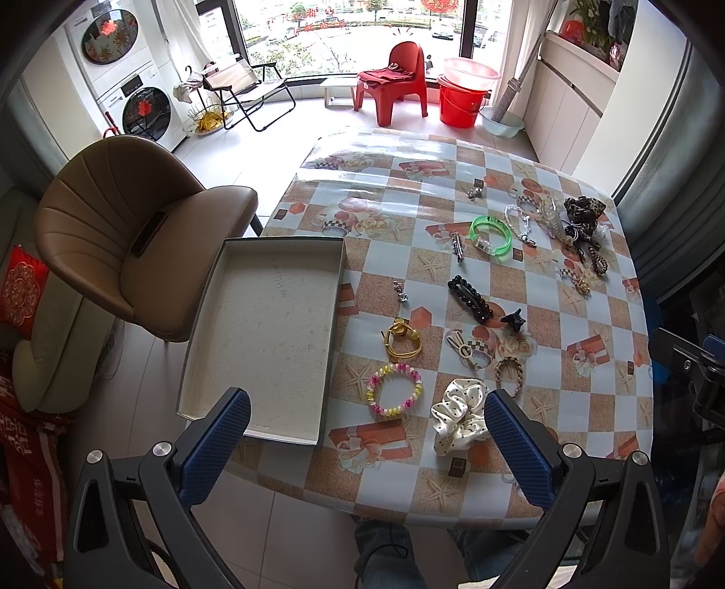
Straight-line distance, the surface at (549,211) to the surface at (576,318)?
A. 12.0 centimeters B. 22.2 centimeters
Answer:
B.
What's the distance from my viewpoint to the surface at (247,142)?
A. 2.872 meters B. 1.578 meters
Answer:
B.
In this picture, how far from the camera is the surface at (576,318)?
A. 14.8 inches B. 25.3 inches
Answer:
A.
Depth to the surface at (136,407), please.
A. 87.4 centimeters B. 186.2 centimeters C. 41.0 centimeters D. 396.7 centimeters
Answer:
A.
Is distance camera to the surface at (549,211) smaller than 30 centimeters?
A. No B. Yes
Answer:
A.
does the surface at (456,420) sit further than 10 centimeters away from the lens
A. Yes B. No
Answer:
A.
